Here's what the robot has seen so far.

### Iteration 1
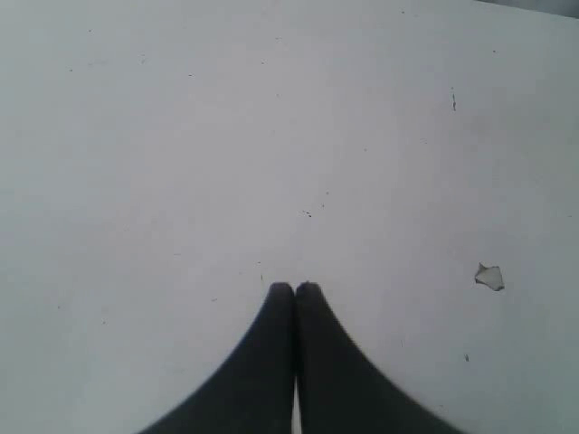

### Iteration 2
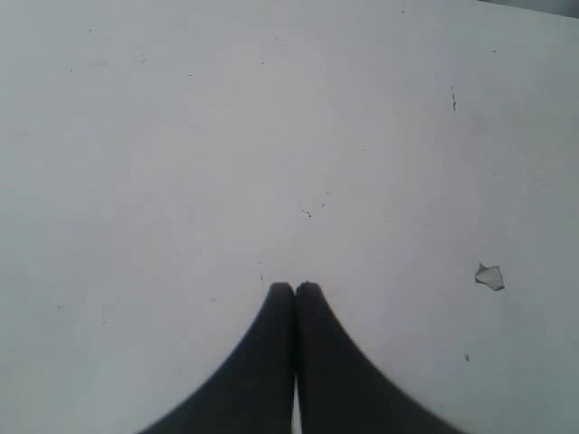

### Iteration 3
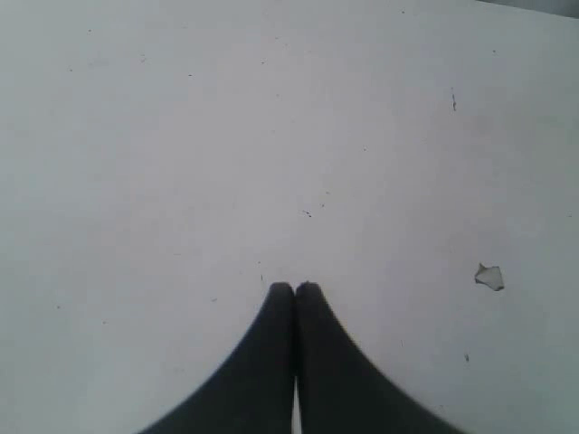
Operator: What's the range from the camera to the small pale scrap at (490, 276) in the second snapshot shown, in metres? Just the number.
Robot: 0.325
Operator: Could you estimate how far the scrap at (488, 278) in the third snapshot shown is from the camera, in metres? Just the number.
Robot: 0.324
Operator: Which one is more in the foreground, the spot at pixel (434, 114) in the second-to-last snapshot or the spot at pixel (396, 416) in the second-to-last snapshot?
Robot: spot at pixel (396, 416) in the second-to-last snapshot
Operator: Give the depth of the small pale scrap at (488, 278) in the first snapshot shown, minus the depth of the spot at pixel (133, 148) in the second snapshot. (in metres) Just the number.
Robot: -0.056
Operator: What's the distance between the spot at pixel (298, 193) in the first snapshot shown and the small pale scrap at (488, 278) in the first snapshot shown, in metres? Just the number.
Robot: 0.150
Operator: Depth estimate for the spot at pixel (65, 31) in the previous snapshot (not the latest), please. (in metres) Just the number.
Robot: 0.478
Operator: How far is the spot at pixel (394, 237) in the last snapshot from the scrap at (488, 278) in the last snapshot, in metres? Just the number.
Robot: 0.071
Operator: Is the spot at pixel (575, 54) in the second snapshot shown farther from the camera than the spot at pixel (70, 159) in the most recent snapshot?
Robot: yes
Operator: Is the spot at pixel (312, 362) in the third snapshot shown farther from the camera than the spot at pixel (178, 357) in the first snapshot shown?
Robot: no
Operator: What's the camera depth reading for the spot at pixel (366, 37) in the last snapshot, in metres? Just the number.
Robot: 0.537
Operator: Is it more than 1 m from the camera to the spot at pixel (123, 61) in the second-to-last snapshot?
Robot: no
